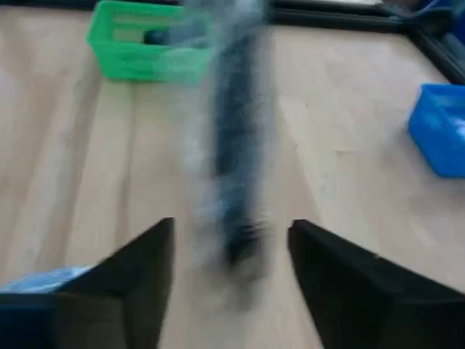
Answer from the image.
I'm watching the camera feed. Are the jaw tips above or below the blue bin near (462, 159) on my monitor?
Below

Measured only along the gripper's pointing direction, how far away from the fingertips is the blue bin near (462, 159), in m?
0.221 meters

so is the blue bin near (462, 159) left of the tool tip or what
No

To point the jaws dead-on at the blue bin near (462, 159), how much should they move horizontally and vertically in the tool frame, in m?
Right: 0.268 meters, then down: 0.043 meters

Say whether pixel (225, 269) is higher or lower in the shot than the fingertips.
Lower

